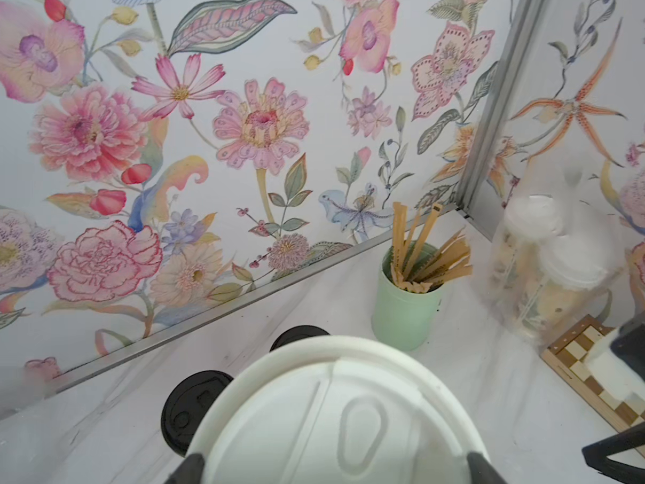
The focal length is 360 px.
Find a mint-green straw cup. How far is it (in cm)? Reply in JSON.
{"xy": [403, 311], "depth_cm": 53.4}
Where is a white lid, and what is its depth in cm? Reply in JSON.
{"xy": [336, 438], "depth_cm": 8.8}
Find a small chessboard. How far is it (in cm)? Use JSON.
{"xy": [564, 356], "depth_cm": 60.4}
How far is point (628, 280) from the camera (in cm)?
64.7
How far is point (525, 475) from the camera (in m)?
0.514
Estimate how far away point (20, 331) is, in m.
0.532
